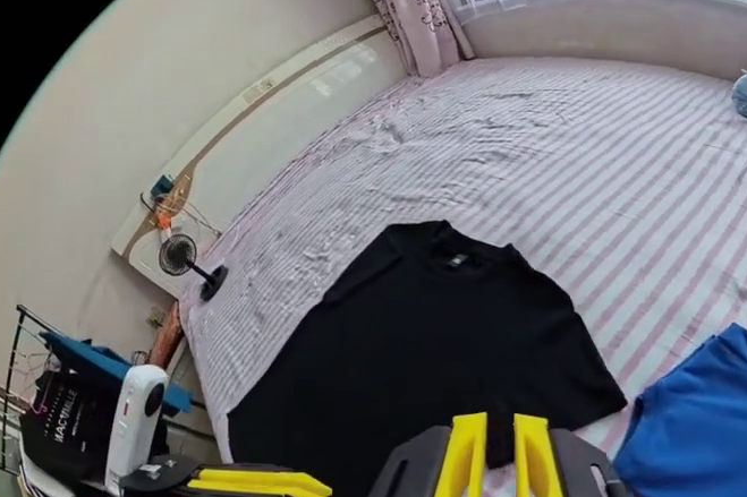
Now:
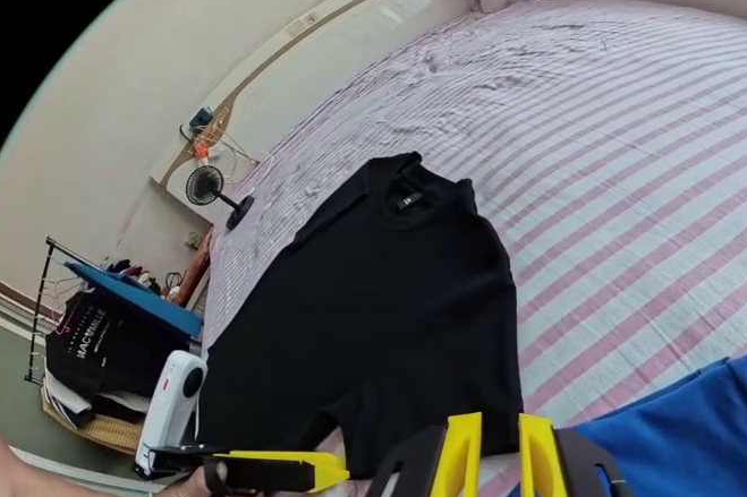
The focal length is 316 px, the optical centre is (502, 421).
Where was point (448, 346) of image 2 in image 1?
[548, 360]
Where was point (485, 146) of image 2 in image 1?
[507, 216]
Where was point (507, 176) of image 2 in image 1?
[537, 241]
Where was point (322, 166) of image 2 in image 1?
[316, 232]
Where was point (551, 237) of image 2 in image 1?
[590, 283]
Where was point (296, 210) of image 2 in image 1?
[302, 273]
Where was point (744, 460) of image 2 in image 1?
[741, 378]
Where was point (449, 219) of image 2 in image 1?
[506, 274]
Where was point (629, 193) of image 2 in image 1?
[629, 249]
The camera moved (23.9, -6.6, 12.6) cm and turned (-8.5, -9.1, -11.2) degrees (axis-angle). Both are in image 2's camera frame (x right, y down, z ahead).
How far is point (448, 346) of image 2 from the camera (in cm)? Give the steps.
Same point in image 1: (548, 360)
Lens distortion: small
Corrected for the turn = (548, 360) rotated by (8.5, 9.1, 11.2) degrees = (621, 322)
Shift in x = 621 − 448 = 173 px
Pixels from centre = 621 − 502 = 119 px
Depth = (focal length × move right − pixels from centre × move ahead) / shift = (316 × 23.9 − 119 × 12.6) / 173 = (7552.4 − 1499.4) / 173 = 6053 / 173 = 35.0 cm
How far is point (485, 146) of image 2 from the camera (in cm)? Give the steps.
Same point in image 1: (507, 216)
Lens distortion: too large to triangulate
Depth ≈ 43.4 cm
